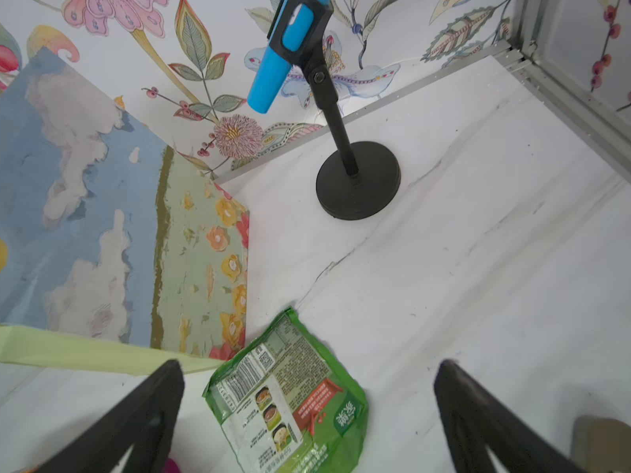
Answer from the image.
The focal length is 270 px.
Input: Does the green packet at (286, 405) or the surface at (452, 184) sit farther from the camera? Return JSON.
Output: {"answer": "surface at (452, 184)"}
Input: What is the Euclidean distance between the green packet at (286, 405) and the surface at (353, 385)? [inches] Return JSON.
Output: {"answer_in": 2.6}
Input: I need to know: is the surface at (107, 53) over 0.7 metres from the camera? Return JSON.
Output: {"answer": false}
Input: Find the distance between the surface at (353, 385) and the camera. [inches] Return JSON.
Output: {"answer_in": 10.2}
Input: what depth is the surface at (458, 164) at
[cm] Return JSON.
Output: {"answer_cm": 31.9}
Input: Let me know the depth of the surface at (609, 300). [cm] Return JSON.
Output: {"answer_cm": 22.1}
